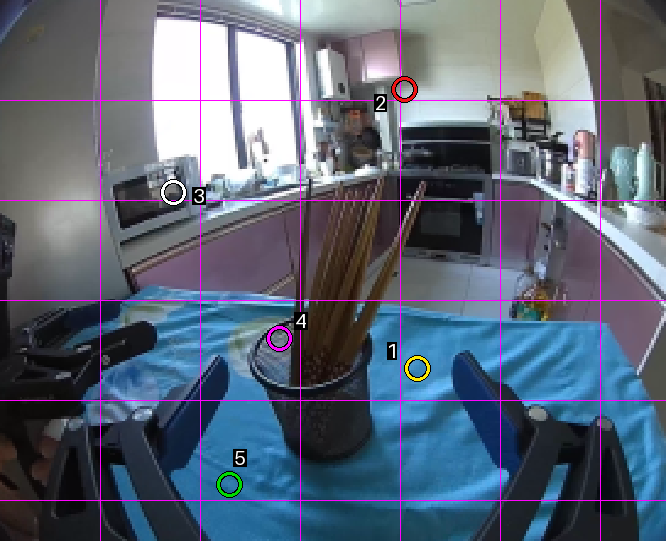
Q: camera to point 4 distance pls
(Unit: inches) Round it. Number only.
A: 9
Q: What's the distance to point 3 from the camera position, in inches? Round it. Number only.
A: 35
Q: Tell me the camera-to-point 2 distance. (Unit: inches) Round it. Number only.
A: 93
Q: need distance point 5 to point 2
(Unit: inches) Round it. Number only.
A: 123
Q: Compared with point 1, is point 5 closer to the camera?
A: yes
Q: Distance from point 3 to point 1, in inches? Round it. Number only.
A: 40
